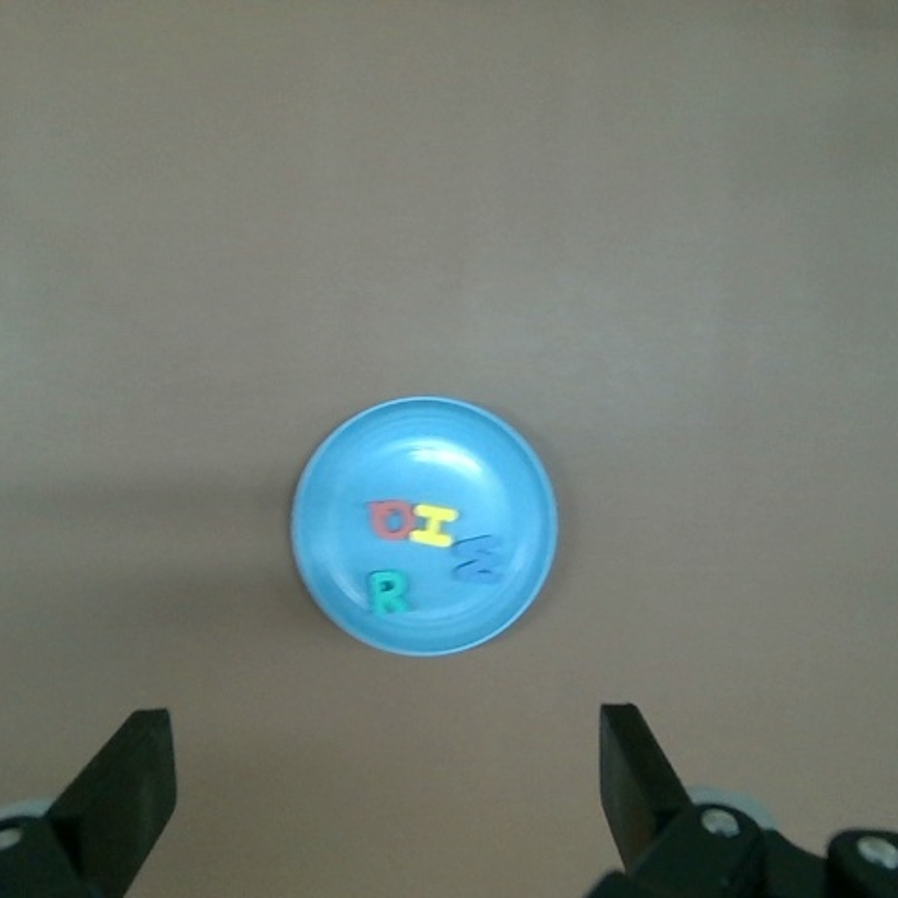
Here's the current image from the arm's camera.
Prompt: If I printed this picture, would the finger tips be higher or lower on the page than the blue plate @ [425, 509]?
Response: Lower.

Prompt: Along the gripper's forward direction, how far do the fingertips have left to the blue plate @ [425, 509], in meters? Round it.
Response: 0.40 m.

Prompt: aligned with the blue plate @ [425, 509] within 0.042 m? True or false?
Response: True.

